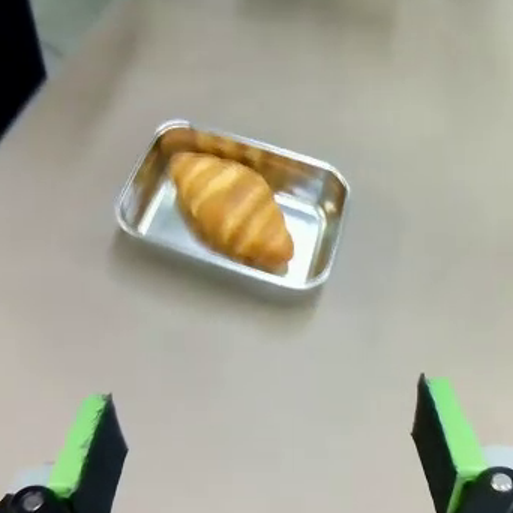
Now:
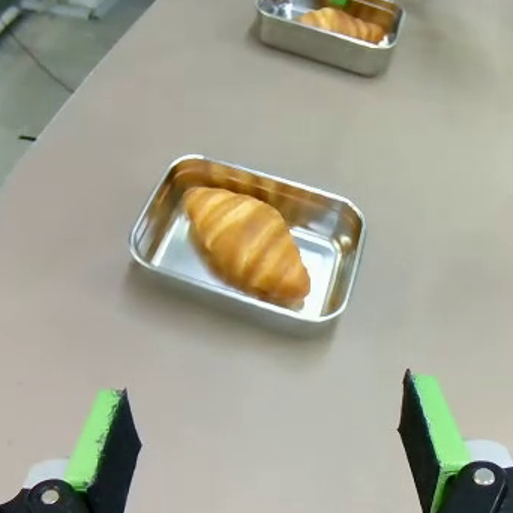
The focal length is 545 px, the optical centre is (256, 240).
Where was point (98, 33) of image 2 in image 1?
[89, 0]
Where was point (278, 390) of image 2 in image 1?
[262, 355]
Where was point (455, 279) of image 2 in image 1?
[440, 247]
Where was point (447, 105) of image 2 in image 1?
[436, 74]
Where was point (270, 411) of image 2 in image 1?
[255, 376]
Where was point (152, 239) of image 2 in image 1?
[138, 206]
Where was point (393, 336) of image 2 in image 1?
[377, 303]
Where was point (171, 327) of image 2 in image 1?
[158, 293]
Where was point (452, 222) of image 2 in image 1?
[438, 191]
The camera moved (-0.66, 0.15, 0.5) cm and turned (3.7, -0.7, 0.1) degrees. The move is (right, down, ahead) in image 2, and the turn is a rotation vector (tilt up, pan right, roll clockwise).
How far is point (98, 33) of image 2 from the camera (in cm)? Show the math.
Same point in image 1: (89, 0)
Lens distortion: too large to triangulate
Depth by eye ≈ 204.4 cm
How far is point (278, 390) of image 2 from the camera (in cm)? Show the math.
Same point in image 1: (262, 355)
Lens distortion: small
Without the rotation = (262, 355) rotated by (-3.7, 0.7, -0.1) degrees = (269, 392)
Shift in x = 269 − 278 = -9 px, too small to triangulate
Depth by eye ≈ 43.4 cm
